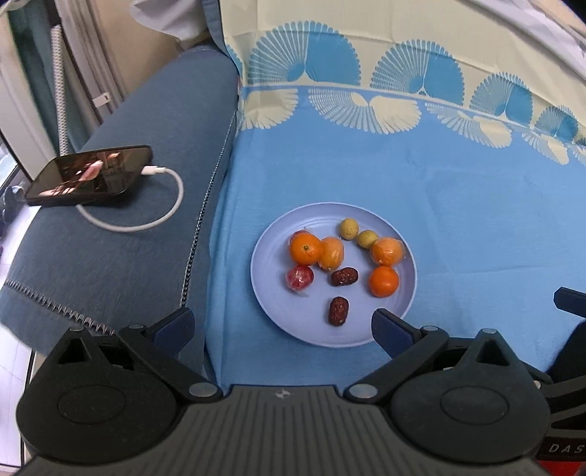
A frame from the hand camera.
Which way does the phone seen at (92, 175) slide in the picture if it's pulled away from the red fruit seen at (297, 278), left or right? Left.
To slide the phone seen at (92, 175) horizontally in the image until it touches the red fruit seen at (297, 278), which way does the phone seen at (92, 175) move, right or left? Right.
With y measured downward from the top of the image, whose center has the lower y number, the red fruit seen at (297, 278) or the phone seen at (92, 175)? The phone.
